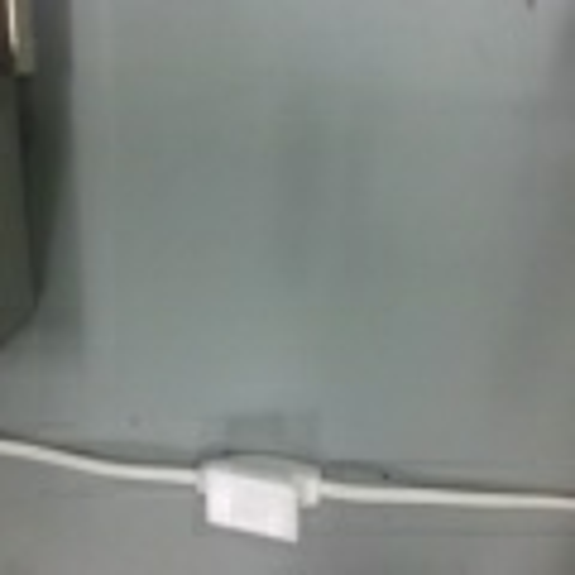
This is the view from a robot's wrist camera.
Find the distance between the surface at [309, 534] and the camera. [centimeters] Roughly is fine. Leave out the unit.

37

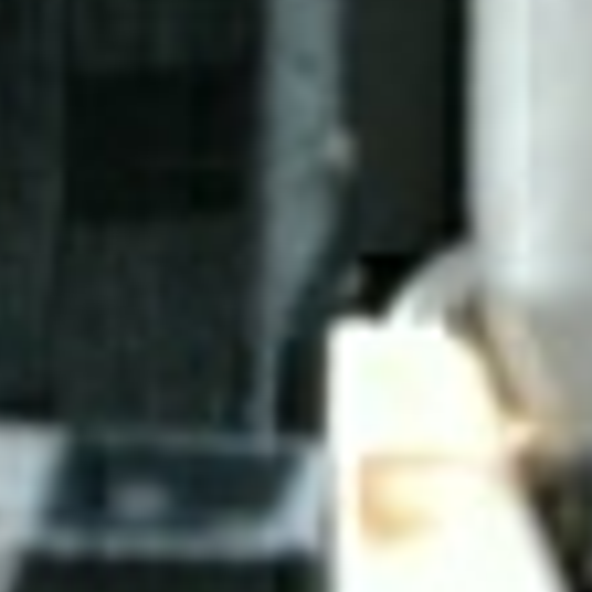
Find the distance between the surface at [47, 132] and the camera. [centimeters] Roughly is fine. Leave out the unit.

28

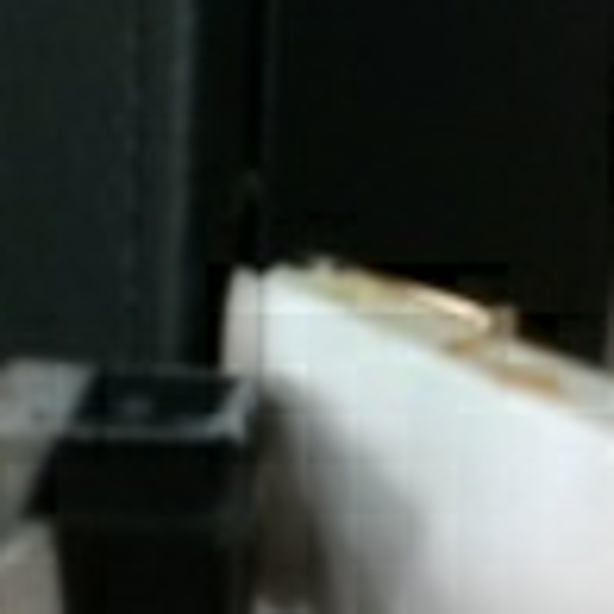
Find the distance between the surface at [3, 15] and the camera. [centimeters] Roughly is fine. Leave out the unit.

9

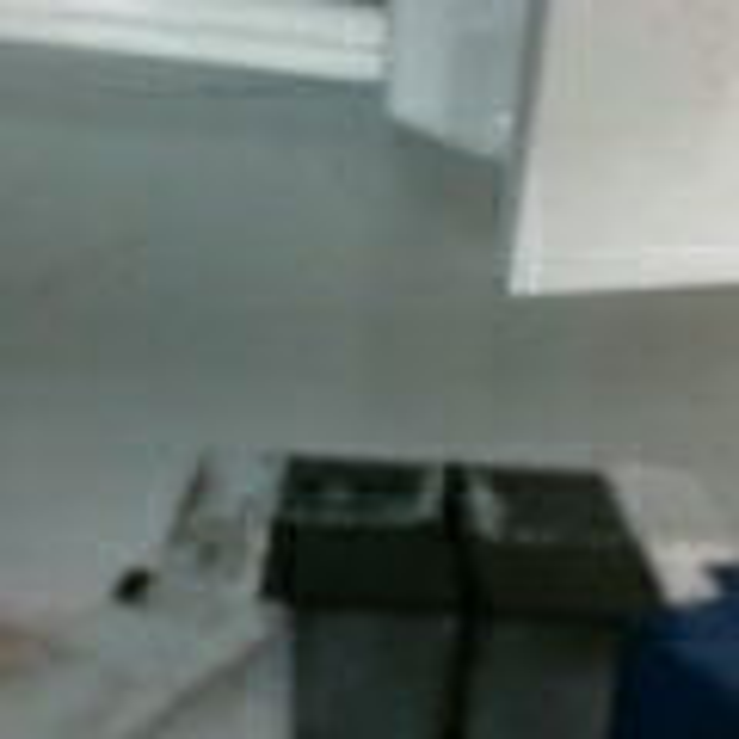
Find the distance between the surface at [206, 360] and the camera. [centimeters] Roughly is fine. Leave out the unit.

12

